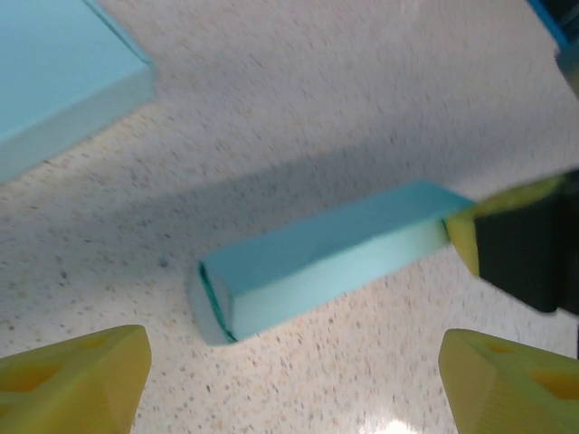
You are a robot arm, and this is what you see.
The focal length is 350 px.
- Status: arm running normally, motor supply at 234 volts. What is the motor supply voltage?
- The motor supply is at 234 volts.
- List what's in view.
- A long light blue box, part of another light blue box-like object, a black and yellow object, a bit of something blue, two yellow gripper fingers and a speckled surface.
- Give the along-axis distance from the fingertip plane to the box at pixel (326, 258). Roughly is fine.
- 7 cm
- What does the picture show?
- A long light blue box lies on a pale speckled surface, with yellow gripper fingers at the lower corners and a black and yellow object touching or near its far end.
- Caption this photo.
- Light blue box on speckled surface
- The box at pixel (326, 258) - right of the hand or not?
- yes
